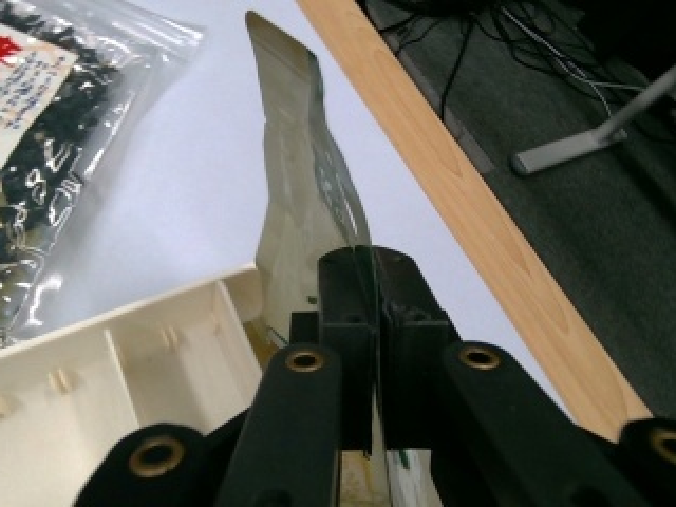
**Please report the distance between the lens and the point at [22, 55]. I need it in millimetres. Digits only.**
255

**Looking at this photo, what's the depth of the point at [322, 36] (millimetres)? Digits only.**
373

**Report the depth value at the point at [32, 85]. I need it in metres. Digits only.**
0.250

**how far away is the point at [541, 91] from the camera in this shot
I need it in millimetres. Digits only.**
1569

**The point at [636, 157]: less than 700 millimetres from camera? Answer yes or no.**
No

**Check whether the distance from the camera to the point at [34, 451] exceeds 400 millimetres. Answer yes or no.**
No

